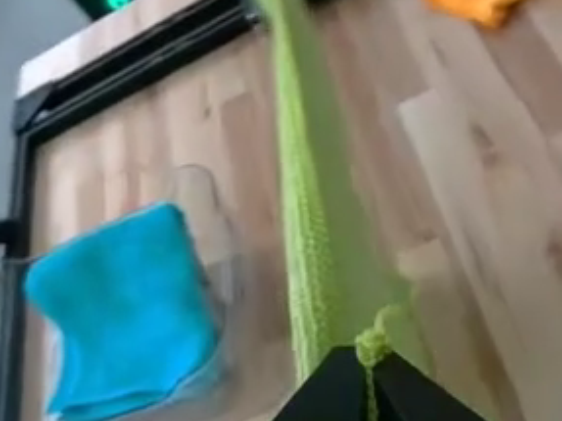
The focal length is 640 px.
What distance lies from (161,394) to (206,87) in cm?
36.5

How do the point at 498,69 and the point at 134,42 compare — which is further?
the point at 134,42

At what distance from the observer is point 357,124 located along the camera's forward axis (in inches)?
22.71

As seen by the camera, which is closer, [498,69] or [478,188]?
[478,188]

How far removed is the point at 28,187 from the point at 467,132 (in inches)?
19.72

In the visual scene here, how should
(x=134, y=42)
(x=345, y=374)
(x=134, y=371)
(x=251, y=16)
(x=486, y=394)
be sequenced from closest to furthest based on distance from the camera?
(x=345, y=374) < (x=486, y=394) < (x=134, y=371) < (x=251, y=16) < (x=134, y=42)

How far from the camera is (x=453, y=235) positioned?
46.8 centimetres

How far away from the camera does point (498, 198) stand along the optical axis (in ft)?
1.54

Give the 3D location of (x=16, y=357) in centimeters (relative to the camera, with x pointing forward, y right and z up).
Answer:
(59.8, -24.8, -13.9)

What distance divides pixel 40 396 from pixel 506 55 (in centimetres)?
50.5

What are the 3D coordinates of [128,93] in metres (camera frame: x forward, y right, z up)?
(0.769, -0.178, 0.136)

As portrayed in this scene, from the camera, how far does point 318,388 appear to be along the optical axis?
84 millimetres

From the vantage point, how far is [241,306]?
522mm

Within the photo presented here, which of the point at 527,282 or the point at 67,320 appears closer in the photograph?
the point at 527,282

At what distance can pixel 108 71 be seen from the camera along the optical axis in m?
0.80

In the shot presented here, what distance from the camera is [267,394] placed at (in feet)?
1.53

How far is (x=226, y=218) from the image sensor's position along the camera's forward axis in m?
0.59

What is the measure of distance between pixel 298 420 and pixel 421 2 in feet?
2.01

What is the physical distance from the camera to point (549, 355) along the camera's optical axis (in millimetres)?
389

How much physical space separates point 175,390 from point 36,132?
1.489 ft

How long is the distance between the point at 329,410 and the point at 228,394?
42.2 centimetres

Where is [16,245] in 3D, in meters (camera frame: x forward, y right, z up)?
(0.690, -0.281, -0.039)

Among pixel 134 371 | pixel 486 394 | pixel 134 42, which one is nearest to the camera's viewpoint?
pixel 486 394
